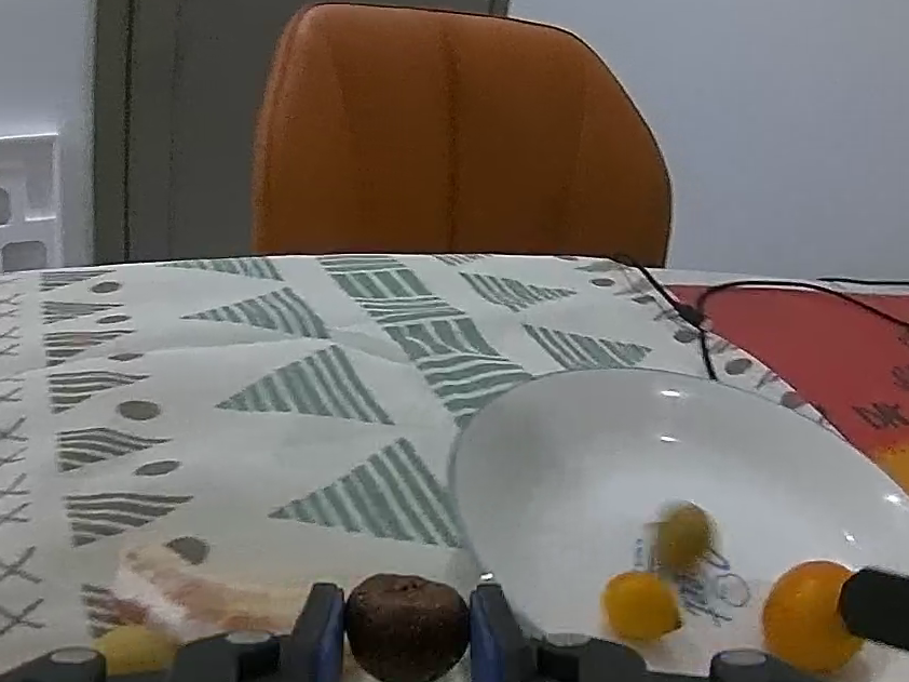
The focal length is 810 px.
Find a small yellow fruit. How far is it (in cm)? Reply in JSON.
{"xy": [643, 610], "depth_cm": 26.1}
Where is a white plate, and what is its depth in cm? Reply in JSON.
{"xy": [559, 473], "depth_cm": 32.7}
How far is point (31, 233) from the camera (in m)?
1.524
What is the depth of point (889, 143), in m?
0.859
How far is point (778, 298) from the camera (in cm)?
61.9
